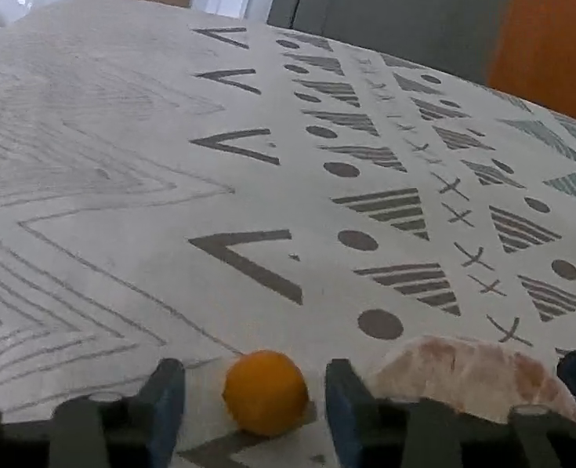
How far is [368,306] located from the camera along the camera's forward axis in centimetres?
22.3

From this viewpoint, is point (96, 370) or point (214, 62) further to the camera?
point (214, 62)

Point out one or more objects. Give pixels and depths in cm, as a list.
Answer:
- small orange fruit (266,390): 15.7 cm

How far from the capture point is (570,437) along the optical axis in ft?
0.276

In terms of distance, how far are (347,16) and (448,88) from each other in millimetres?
1273

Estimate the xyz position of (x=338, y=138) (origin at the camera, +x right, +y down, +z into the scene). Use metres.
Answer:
(0.028, -0.054, 0.326)

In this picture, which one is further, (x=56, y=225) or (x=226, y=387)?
(x=56, y=225)

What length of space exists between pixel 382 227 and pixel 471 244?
0.051 m

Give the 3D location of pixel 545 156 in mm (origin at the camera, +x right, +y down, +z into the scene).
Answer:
(197, -59, 412)

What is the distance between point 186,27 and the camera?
41.8 cm

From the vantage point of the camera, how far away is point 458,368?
0.187 metres

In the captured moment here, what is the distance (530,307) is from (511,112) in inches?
10.66

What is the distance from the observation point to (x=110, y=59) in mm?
339

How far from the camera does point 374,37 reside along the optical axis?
1.670 metres

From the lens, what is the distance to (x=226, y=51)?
1.288ft

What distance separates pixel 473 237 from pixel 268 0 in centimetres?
148.6

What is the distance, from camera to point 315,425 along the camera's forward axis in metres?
0.173

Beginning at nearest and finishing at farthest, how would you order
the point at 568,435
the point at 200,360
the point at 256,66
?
the point at 568,435 → the point at 200,360 → the point at 256,66
